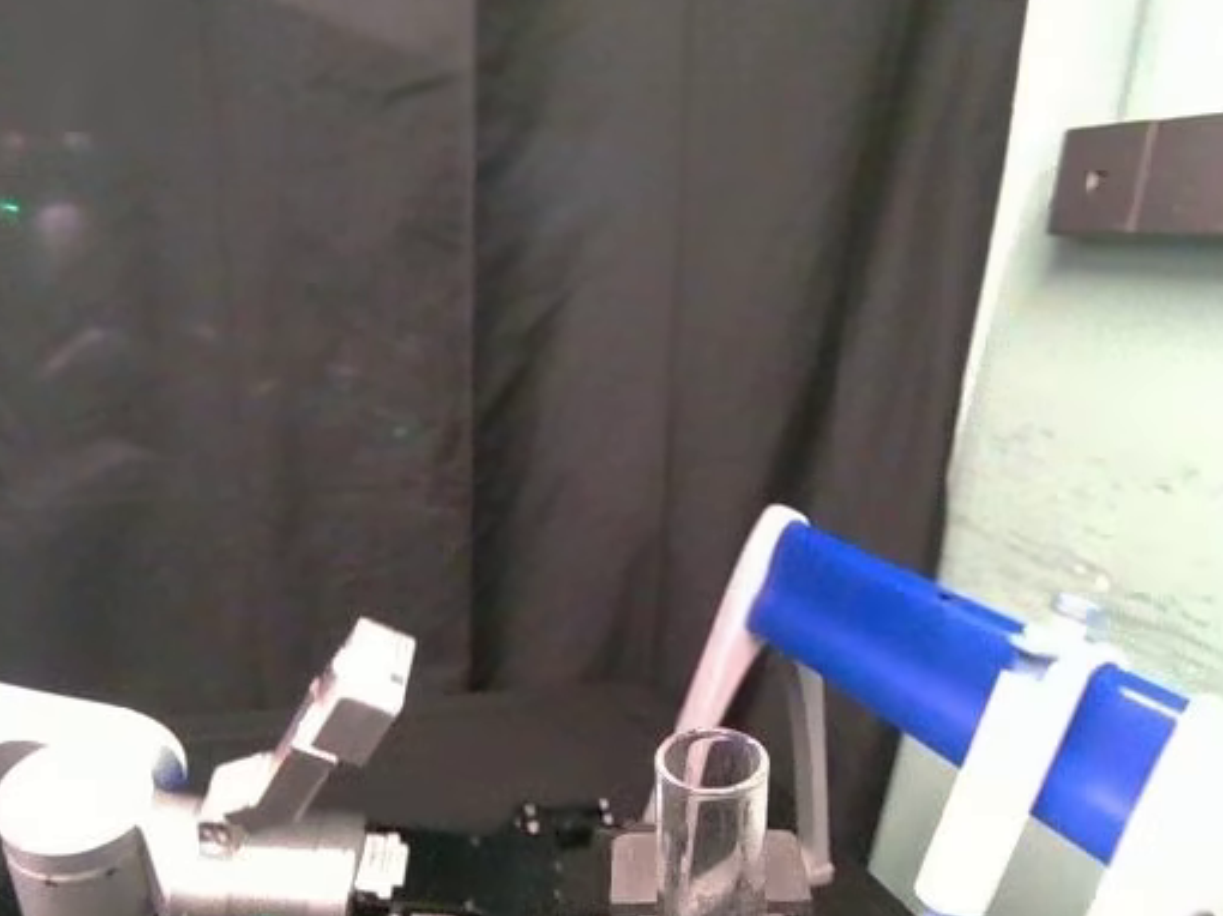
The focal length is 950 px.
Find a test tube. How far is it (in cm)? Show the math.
Pixel: (713, 770)
Endpoints: (658, 893), (763, 893)
Size in the image = 763 - 658 = 105 px
True size ≈ 1.5 cm
Depth = focal length * true size / size in the image = 950 * 1.5 / 105 = 13.6 cm
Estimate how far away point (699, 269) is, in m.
0.863
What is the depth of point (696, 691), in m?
0.590
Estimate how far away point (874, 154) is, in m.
0.866
